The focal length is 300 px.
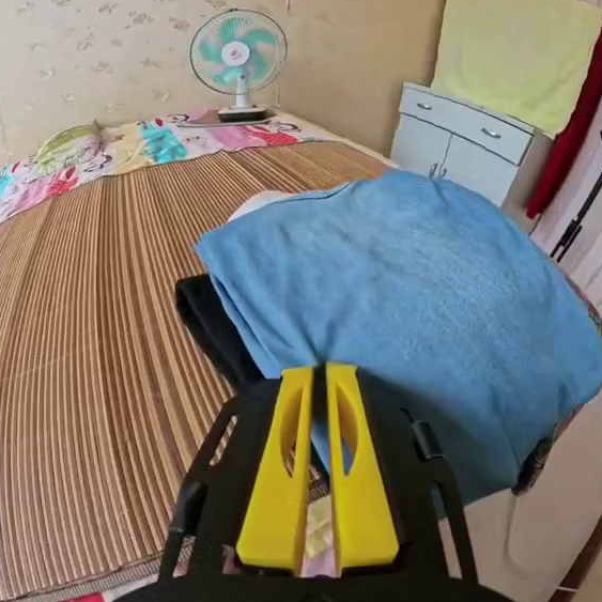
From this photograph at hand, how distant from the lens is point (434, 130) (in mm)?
1741

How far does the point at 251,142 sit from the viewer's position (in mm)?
944

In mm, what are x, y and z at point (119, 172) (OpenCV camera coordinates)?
(-499, -384, 746)

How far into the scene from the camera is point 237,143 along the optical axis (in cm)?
93.8

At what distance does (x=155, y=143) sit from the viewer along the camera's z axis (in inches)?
37.92

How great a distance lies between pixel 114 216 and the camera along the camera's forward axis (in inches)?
21.18

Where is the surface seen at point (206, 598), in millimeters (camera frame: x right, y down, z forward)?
(-18, 51, 34)

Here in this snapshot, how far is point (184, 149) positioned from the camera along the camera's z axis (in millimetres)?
893

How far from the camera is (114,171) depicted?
29.74 inches

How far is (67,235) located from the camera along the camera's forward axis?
0.493 m

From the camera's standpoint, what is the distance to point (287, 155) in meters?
0.843
